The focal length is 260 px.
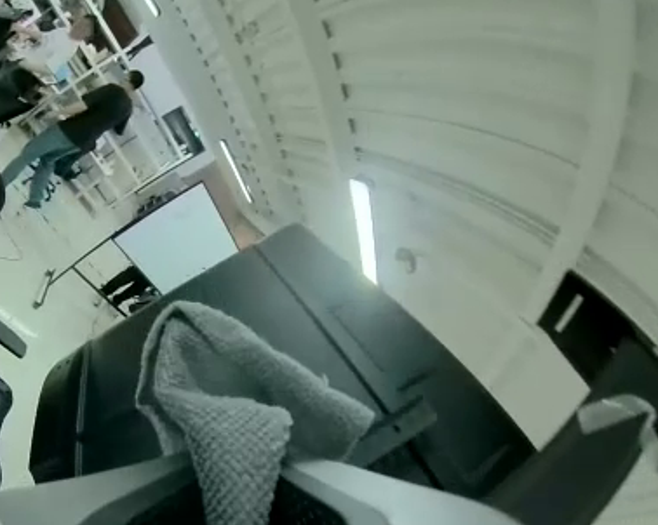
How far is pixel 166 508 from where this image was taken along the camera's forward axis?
0.043 m

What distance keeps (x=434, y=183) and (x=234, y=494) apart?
6.558ft

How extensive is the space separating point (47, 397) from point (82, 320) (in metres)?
2.276

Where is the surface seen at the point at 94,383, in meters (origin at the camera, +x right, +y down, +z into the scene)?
(-0.441, 0.223, 0.335)

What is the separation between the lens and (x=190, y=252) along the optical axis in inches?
84.71

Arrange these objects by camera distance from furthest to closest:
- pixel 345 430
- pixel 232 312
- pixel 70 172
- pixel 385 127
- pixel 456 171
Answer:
pixel 70 172
pixel 385 127
pixel 456 171
pixel 232 312
pixel 345 430

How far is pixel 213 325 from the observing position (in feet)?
0.327

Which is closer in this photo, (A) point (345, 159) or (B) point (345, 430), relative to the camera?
(B) point (345, 430)

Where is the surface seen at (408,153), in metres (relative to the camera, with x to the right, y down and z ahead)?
(0.558, -0.742, 1.868)

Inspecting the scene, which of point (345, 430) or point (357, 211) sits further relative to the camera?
point (357, 211)

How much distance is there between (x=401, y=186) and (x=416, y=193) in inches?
6.18

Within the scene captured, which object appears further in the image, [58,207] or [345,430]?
[58,207]

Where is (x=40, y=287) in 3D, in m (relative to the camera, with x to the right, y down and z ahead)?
(-2.383, 0.088, 1.368)

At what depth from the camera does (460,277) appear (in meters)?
1.985

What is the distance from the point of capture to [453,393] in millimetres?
300

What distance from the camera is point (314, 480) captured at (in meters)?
0.064

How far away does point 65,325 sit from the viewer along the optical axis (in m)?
1.447

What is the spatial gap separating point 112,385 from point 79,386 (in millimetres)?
98

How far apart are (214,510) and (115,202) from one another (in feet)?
16.714

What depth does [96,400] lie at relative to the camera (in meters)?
0.305

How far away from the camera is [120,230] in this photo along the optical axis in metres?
1.698

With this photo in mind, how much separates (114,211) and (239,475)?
5149 millimetres

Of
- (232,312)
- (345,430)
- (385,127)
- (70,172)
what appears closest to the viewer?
(345,430)
